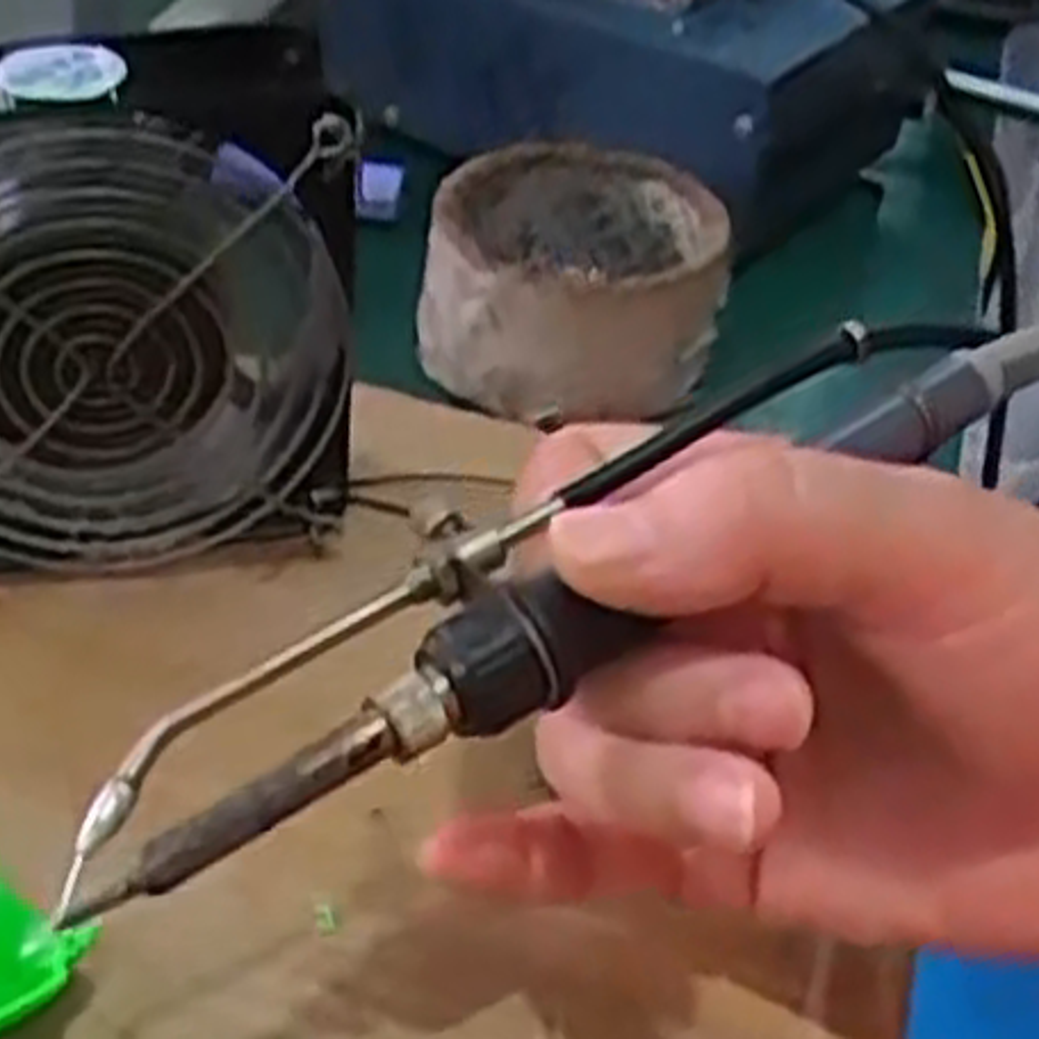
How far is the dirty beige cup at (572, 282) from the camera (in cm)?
48.5
